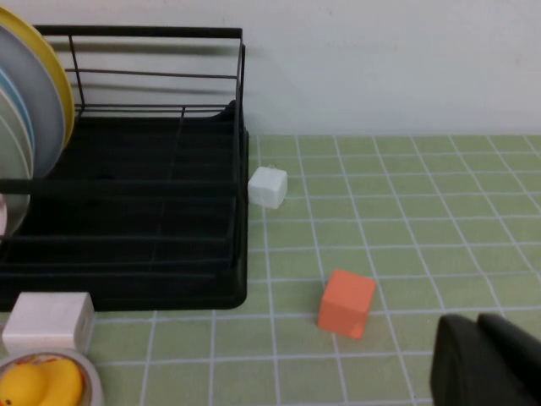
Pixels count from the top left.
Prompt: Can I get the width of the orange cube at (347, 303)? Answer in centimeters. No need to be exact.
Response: Around 4 cm across.

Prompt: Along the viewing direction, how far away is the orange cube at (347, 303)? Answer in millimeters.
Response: That's 404 mm.

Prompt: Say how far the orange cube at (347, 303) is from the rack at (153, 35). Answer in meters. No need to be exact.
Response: approx 0.37 m

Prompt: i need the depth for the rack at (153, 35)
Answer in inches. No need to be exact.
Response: About 23 in.

